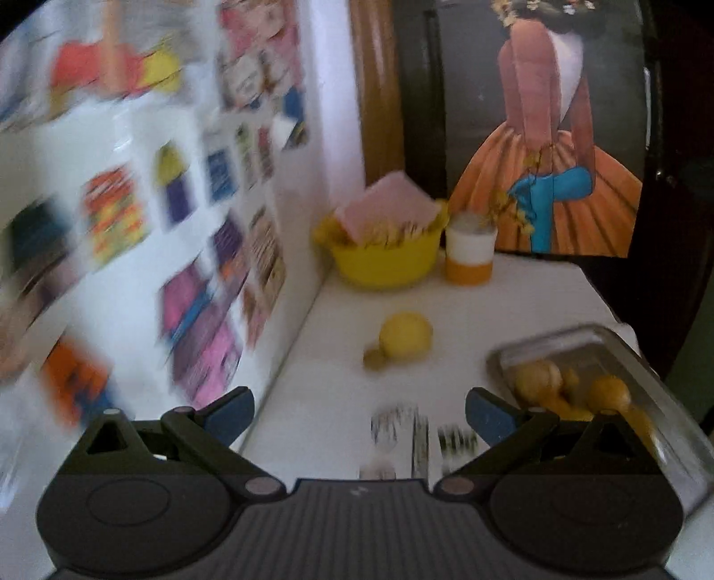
Checking: how far is the spot at pixel x=188, y=430 from my camera right now?
A) 15.9 centimeters
B) 8.0 centimeters
Answer:
B)
how far away is the spot at pixel x=216, y=453 from the camera in this shot
A) 4.9 centimeters
B) 10.2 centimeters
C) 14.7 centimeters
D) 7.0 centimeters
Answer:
D)
Give me the depth of the spot at pixel x=400, y=407.
A) 21.0 centimeters
B) 32.0 centimeters
Answer:
B)
is the spot at pixel x=389, y=222 further away than 60 centimeters from cam
A) Yes
B) No
Answer:
B)
Need depth of the spot at pixel x=520, y=49 from the camera.
A) 51.8 centimeters
B) 30.6 centimeters
Answer:
A)
How much is the distance from the spot at pixel x=389, y=222 to the spot at pixel x=491, y=71?
A) 51.8 centimeters
B) 86.5 centimeters
C) 31.1 centimeters
Answer:
A)
camera to the spot at pixel x=95, y=254 distance pls
A) 24.5 centimeters
B) 47.0 centimeters
C) 12.7 centimeters
Answer:
C)
